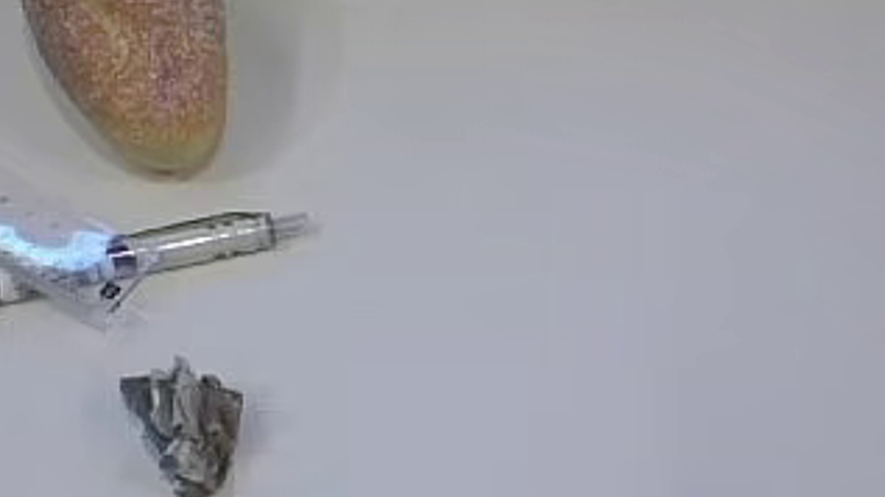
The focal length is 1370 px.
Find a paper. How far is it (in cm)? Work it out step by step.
Location: (188, 428)
Edge pixels: (166, 370), (225, 480)
Apparent size = √((225 - 166)² + (480 - 370)²) = 125 px
Physical size ≈ 3.3 cm
Depth = focal length · physical size / apparent size = 1370 · 3.3 / 125 = 36.2 cm
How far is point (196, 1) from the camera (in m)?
0.413
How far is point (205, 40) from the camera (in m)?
0.413
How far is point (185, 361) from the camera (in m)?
0.395
